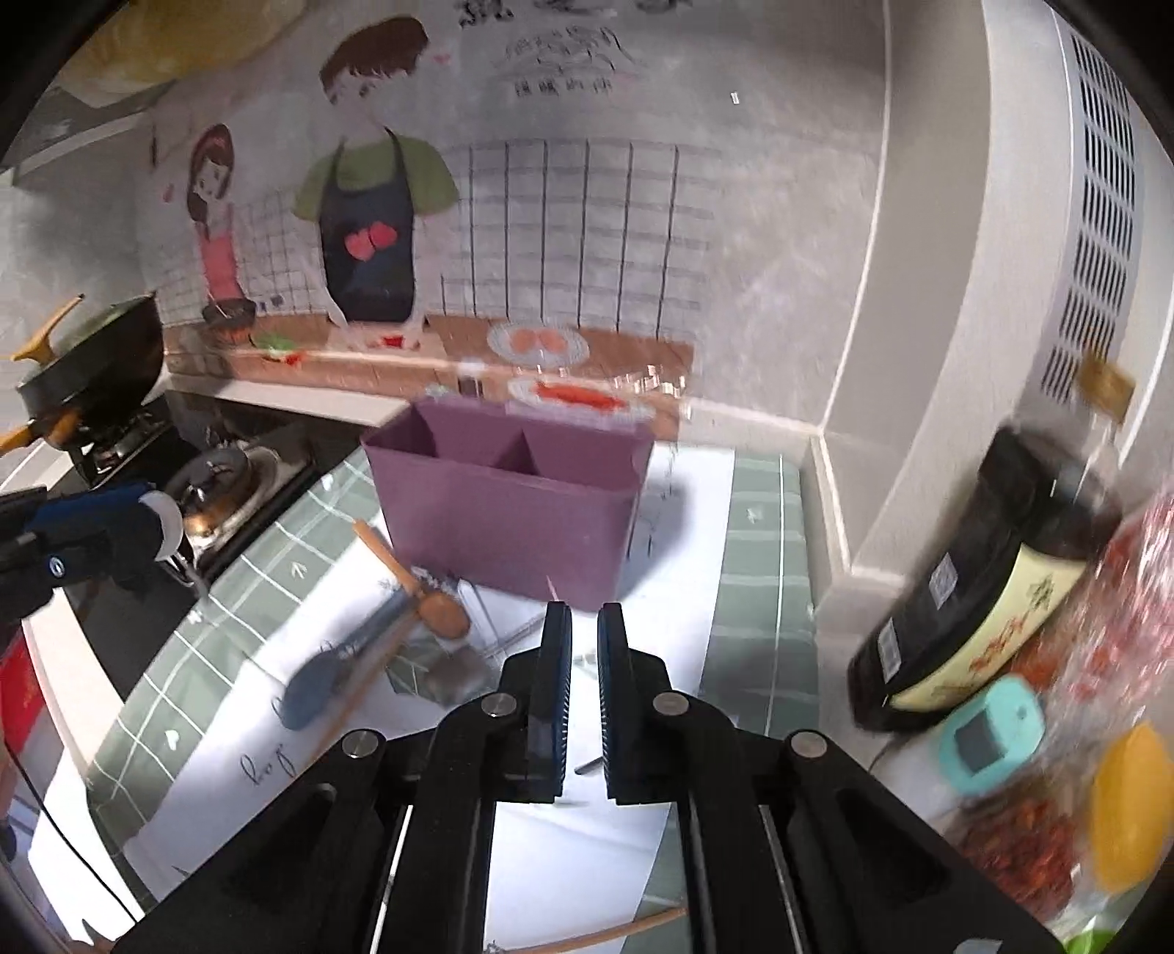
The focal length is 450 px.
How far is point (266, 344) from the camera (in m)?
0.584
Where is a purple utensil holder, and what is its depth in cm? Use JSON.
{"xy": [507, 501], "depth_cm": 26.6}
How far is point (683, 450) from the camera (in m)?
0.465
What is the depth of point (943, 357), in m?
0.182
